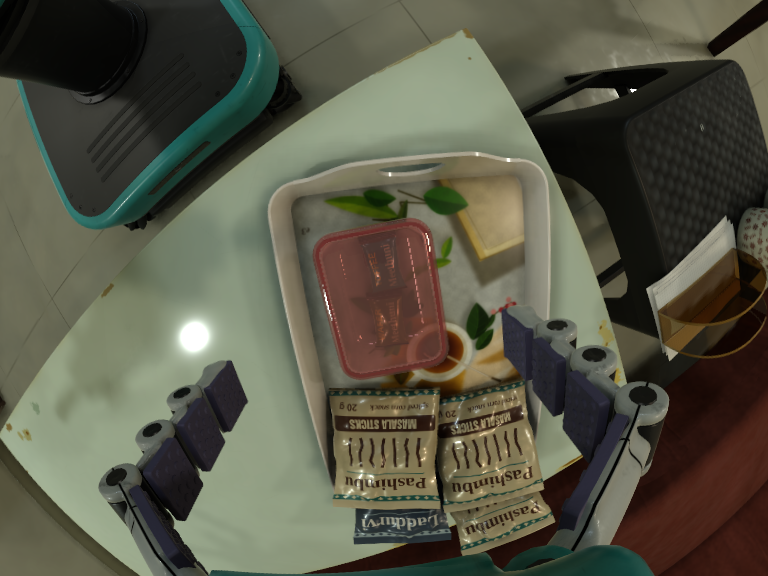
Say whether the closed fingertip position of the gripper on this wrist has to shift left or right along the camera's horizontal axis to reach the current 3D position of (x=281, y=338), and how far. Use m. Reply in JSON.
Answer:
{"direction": "left", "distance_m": 0.094}

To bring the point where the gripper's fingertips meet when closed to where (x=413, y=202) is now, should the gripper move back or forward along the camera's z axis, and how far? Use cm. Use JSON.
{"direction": "forward", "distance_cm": 15.8}

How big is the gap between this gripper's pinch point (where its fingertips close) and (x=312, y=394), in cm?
20.7

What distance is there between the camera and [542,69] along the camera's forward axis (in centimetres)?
63.7

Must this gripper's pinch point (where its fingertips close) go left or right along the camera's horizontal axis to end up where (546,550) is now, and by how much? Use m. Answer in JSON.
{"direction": "right", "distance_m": 0.033}

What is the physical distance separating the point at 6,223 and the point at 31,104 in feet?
1.963

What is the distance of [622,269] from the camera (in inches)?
23.63

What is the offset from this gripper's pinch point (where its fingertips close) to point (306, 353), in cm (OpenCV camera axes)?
(-6.5, 3.1, 17.7)

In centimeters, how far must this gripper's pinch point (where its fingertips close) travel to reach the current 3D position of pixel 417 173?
18.7

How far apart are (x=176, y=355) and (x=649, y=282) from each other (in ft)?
1.775

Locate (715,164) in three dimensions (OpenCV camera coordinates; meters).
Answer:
(0.375, -0.140, 0.261)

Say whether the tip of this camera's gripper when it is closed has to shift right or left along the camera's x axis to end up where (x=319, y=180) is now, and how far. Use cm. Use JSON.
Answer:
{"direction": "left", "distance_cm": 4.4}

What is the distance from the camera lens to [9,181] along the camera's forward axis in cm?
62.6

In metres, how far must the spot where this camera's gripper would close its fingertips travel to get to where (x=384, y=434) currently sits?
0.217

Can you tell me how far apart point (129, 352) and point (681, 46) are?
140.9 centimetres

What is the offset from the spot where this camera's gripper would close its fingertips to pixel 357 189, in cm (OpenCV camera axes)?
(-1.6, -11.5, 15.3)

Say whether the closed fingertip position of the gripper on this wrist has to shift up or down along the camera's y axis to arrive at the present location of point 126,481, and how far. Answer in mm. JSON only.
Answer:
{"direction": "down", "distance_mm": 23}

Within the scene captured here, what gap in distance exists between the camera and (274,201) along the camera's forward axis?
273 mm

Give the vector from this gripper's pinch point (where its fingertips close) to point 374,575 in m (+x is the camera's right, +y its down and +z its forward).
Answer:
(0.006, 0.010, -0.108)

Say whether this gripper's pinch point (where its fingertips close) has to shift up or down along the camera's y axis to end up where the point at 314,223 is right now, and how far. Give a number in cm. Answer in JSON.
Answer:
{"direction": "up", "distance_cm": 8.7}
